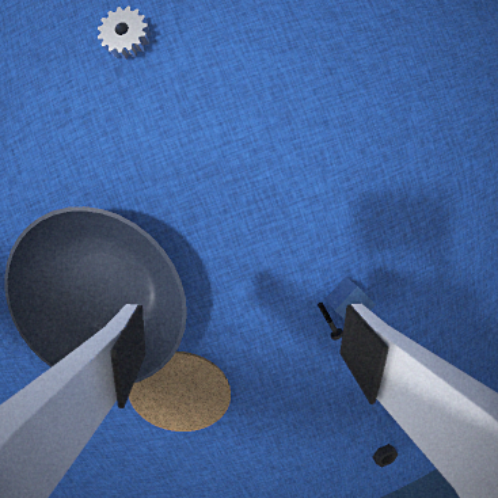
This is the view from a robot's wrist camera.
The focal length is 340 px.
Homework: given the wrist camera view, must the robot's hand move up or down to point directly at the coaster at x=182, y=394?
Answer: Down
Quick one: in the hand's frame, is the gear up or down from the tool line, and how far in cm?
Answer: 17.8 centimetres up
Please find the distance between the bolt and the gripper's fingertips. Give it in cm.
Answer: ~17.7 centimetres
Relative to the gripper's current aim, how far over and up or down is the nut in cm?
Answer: 19.2 centimetres to the right, 27.1 centimetres down
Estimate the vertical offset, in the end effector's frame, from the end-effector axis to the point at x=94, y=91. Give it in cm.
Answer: 12.7 centimetres up
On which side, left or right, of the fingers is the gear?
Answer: Left
